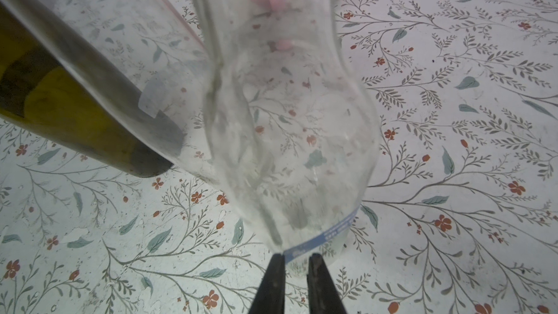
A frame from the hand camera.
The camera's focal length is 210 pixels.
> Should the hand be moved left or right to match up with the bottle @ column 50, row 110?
left
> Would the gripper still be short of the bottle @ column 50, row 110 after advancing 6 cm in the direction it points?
Yes.
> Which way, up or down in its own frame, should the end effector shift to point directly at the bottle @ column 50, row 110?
Up.
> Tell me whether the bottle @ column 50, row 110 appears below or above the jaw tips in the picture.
Above.
